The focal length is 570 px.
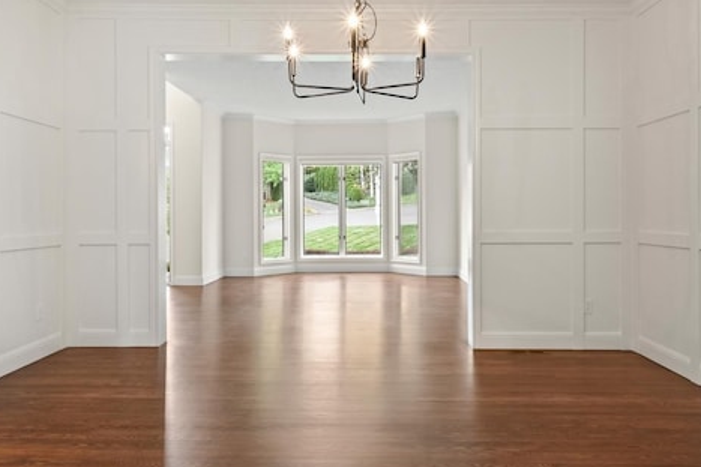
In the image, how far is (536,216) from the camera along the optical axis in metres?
4.85

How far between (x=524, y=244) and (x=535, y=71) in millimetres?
1479

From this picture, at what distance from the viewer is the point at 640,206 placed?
4.62 meters

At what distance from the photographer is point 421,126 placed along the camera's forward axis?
10.4m

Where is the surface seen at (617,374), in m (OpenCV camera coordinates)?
(1.93, 1.02, 4.09)

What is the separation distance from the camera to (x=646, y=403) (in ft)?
11.4

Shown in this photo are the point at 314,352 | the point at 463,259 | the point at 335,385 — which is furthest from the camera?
the point at 463,259

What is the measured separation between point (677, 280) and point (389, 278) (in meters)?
6.12

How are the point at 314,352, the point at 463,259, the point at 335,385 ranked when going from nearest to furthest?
the point at 335,385
the point at 314,352
the point at 463,259

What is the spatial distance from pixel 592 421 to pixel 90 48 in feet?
15.6

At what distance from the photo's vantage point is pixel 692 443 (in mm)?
2853

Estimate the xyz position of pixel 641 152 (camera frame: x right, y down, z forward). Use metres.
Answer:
(2.37, -0.66, 4.57)

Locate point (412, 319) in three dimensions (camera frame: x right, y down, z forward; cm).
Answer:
(67, 92, 617)

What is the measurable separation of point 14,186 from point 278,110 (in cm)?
591

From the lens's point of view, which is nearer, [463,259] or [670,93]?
[670,93]

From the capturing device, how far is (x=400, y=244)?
35.8 feet

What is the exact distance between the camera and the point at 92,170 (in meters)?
4.91

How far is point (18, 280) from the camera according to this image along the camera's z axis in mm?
4305

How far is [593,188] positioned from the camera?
480 cm

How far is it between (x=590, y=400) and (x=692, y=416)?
549mm

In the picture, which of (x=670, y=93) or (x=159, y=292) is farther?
(x=159, y=292)

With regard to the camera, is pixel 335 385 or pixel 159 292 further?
pixel 159 292

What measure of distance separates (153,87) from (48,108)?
0.84 m
